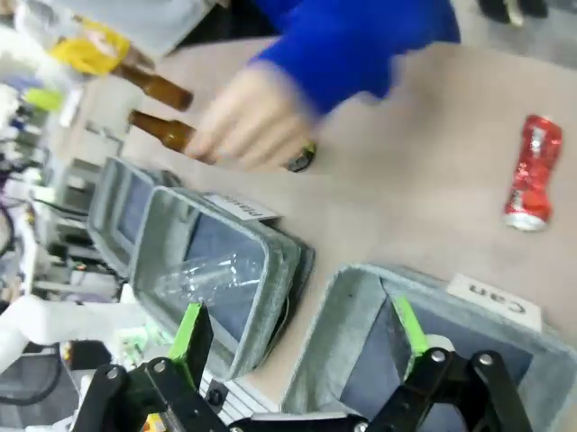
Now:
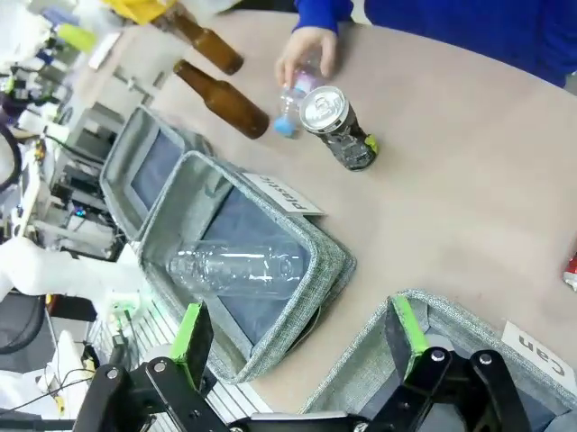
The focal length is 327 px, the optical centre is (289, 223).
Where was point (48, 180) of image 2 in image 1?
[43, 241]
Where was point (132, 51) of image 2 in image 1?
[98, 103]
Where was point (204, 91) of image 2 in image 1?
[158, 133]
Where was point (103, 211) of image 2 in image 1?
[101, 261]
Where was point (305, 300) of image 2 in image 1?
[271, 293]
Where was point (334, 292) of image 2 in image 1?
[300, 282]
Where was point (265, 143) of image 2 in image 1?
[222, 166]
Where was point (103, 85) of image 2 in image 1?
[77, 140]
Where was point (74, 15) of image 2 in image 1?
[37, 78]
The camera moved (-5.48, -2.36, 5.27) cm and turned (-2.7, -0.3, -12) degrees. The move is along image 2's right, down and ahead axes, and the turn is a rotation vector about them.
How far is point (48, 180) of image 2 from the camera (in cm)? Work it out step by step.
Match in image 1: (43, 241)
Lens distortion: too large to triangulate
Estimated depth ≈ 172.5 cm
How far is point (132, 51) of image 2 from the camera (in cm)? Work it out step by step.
Match in image 1: (98, 103)
Lens distortion: too large to triangulate
Estimated depth ≈ 180.6 cm
